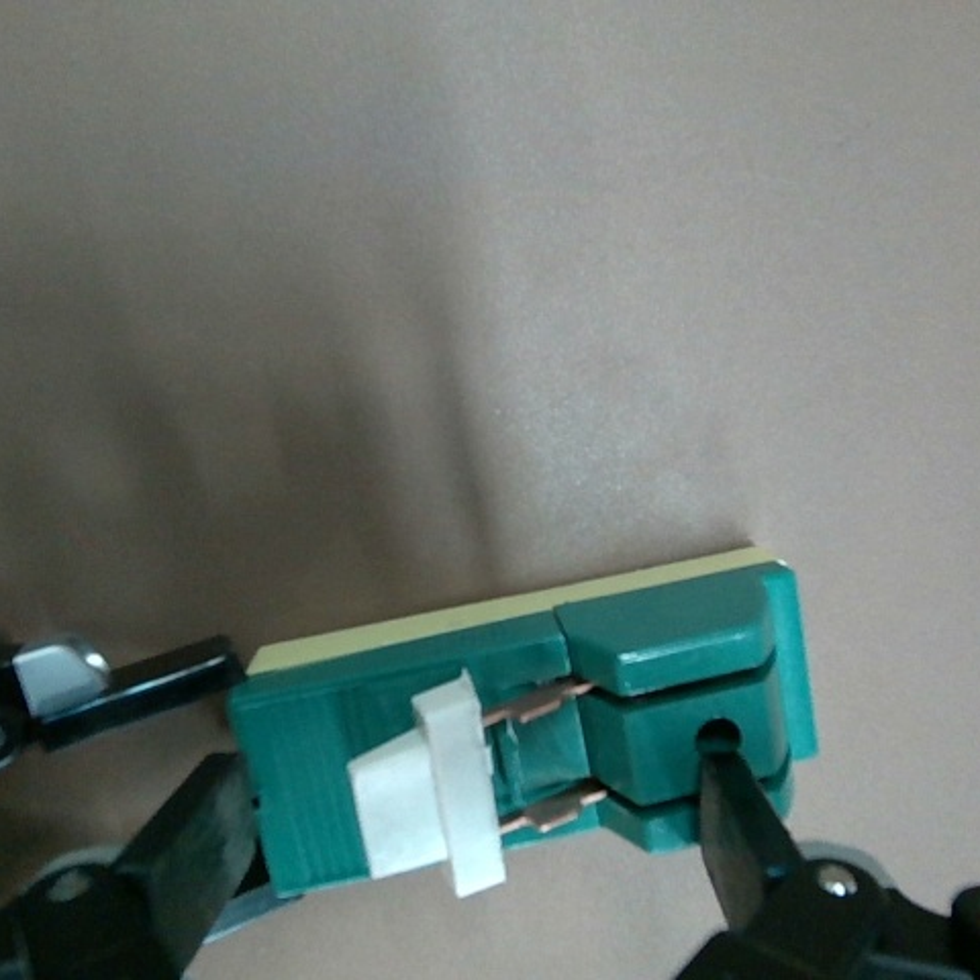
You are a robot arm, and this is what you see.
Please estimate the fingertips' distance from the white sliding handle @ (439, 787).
approx. 2.4cm
